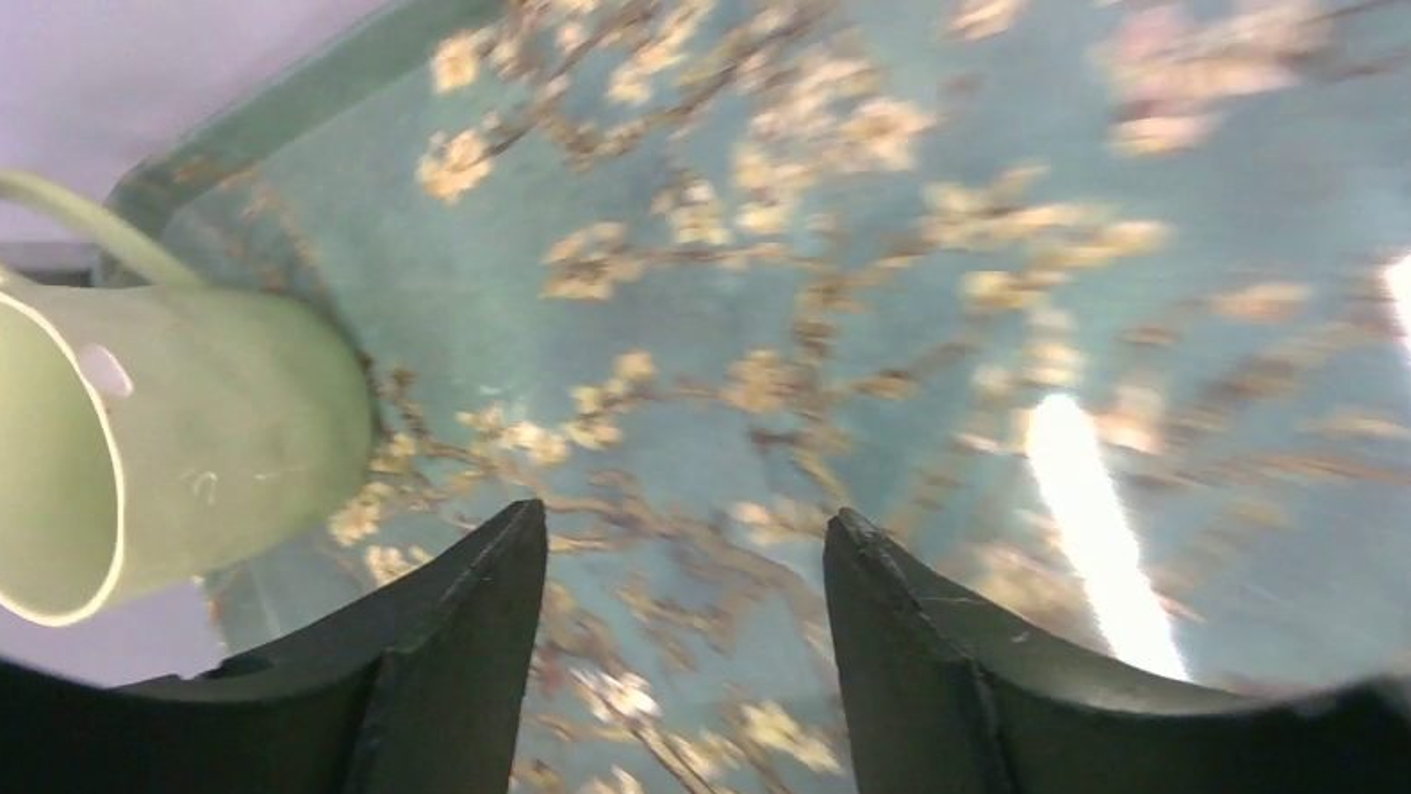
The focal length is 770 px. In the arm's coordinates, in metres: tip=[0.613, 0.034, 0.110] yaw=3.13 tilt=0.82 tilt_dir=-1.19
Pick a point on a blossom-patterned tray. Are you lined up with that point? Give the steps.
Blossom-patterned tray: at (951, 266)
Going straight down, the gripper lands at: (771, 470)
Error right in the picture ~ 0.044 m
Error up in the picture ~ 0.055 m
Picture right, in the arm's axes = (cos(yaw), sin(yaw)) = (cos(3.13), sin(3.13)) = (-1.000, 0.012)
Picture up, in the arm's axes = (-sin(yaw), cos(yaw)) = (-0.012, -1.000)
Move = error right * picture right + error up * picture up = 0.044 * (-1.000, 0.012) + 0.055 * (-0.012, -1.000) = (-0.045, -0.054) m
Goal = tip + move = (0.613, 0.034) + (-0.045, -0.054) = (0.568, -0.020) m
Distance to move = sqrt((-0.045)**2 + (-0.054)**2) = 0.070 m
Lined up (within 0.02 m)? 0.070 >= 0.02, so no
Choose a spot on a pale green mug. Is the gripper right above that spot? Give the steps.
Pale green mug: at (143, 418)
Going straight down, the gripper lands at: (771, 470)
Error right in the picture ~ -0.134 m
Error up in the picture ~ 0.016 m
Picture right, in the arm's axes = (cos(yaw), sin(yaw)) = (cos(3.13), sin(3.13)) = (-1.000, 0.012)
Picture up, in the arm's axes = (-sin(yaw), cos(yaw)) = (-0.012, -1.000)
Move = error right * picture right + error up * picture up = -0.134 * (-1.000, 0.012) + 0.016 * (-0.012, -1.000) = (0.134, -0.018) m
Goal = tip + move = (0.613, 0.034) + (0.134, -0.018) = (0.747, 0.016) m
Distance to move = sqrt(0.134**2 + (-0.018)**2) = 0.135 m
Lined up (within 0.02 m)? 0.135 >= 0.02, so no
